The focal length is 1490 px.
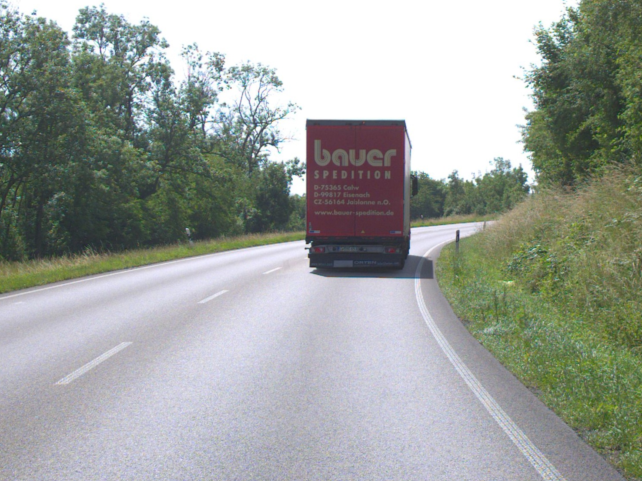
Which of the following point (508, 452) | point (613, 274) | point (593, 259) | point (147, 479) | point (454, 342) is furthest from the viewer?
point (593, 259)

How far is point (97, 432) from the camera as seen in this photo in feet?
33.8

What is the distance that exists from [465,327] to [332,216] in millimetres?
17661

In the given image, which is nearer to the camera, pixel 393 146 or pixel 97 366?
pixel 97 366

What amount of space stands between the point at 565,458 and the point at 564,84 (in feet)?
123

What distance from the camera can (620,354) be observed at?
50.6 feet

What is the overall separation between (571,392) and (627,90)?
25.5 m

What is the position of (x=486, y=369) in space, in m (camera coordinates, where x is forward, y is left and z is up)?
(14.98, -1.66, -1.28)

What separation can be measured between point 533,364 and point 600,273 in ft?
24.8

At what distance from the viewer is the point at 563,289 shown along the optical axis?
25145 mm

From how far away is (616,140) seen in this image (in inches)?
1628

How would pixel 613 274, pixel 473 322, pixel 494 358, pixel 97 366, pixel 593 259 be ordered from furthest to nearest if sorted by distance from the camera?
pixel 593 259, pixel 613 274, pixel 473 322, pixel 494 358, pixel 97 366

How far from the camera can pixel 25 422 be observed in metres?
10.9

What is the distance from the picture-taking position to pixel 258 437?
10.3 meters

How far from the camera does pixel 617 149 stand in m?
38.6

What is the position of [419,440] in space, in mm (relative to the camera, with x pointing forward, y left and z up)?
(10170, -674, -1355)

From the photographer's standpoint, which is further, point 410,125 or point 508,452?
point 410,125

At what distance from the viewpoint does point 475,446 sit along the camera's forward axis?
32.6 ft

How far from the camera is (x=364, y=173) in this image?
37512 mm

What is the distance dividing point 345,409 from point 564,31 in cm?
3575

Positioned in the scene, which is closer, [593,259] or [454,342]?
[454,342]

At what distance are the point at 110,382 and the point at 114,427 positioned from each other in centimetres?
279

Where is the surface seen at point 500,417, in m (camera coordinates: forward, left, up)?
(11.28, -1.36, -1.33)
